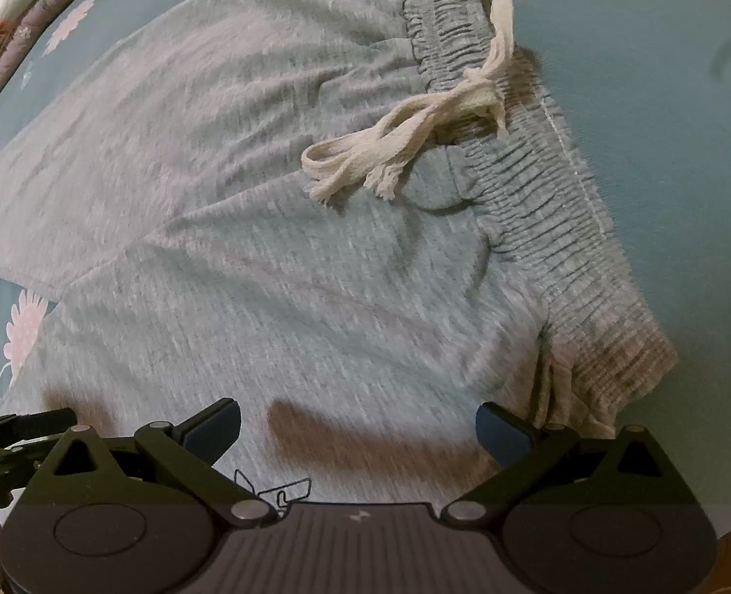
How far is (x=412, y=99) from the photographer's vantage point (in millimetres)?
161

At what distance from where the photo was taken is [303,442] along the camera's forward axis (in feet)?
0.57

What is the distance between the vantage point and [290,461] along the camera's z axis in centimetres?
17.3

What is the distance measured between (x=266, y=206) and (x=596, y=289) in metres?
0.17

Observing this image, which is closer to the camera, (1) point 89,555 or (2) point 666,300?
(1) point 89,555

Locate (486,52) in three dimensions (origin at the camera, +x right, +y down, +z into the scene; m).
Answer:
(0.068, -0.138, 0.164)

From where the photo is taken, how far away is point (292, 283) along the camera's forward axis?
0.597 feet

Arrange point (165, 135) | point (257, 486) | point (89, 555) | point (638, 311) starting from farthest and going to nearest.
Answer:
point (165, 135) > point (257, 486) > point (638, 311) > point (89, 555)

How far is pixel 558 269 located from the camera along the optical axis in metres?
0.15

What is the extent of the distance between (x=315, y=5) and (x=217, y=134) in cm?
11.7

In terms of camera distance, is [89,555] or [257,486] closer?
[89,555]

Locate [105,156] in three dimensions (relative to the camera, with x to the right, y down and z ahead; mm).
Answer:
(-225, -127, 244)

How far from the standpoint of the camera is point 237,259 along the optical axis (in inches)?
7.55

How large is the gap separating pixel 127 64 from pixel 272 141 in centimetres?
24.7

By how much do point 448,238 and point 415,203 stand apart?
2.3 centimetres

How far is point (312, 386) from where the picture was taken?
17.4cm

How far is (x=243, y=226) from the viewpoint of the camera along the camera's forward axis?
7.57 inches
